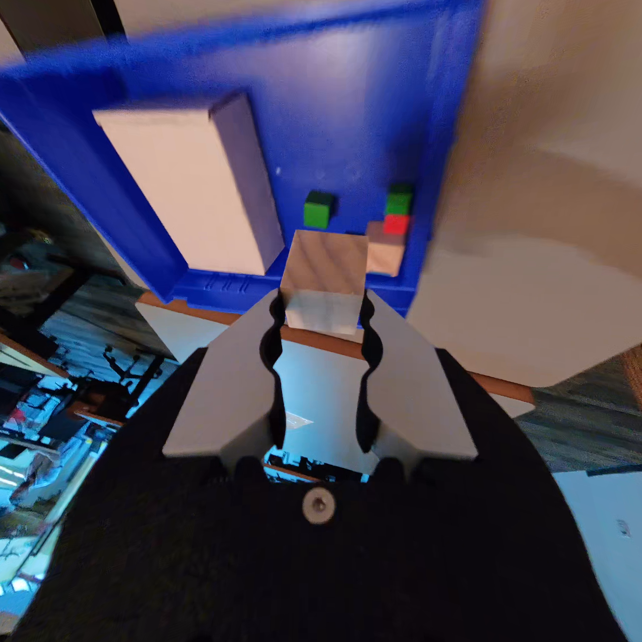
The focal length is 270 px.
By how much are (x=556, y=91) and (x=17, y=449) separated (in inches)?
232.66

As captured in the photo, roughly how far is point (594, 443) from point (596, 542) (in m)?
1.126

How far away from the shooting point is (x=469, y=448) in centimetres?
6.4

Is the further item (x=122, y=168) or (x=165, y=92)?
(x=122, y=168)

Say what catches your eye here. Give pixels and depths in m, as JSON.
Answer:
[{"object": "shut white mailer box", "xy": [187, 187], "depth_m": 0.244}, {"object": "big plain wooden cube", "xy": [324, 278], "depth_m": 0.126}, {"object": "blue bin", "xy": [208, 66], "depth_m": 0.213}, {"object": "red cube", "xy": [396, 225], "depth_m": 0.261}]

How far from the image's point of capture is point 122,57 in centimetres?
14.1

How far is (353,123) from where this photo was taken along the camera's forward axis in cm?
22.1

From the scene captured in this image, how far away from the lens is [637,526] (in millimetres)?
2135

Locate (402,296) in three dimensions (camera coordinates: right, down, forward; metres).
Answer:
(0.085, -0.026, 0.282)

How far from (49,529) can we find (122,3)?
711.8 centimetres

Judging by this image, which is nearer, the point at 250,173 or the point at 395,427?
the point at 395,427

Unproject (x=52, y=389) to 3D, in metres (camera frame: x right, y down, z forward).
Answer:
(-4.008, 1.026, 4.023)

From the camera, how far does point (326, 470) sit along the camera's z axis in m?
2.478

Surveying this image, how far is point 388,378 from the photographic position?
0.271ft

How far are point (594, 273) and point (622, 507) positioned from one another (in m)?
3.433

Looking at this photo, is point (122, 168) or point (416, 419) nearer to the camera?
point (416, 419)

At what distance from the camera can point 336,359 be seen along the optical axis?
1.643 feet

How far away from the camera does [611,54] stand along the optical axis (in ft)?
0.532
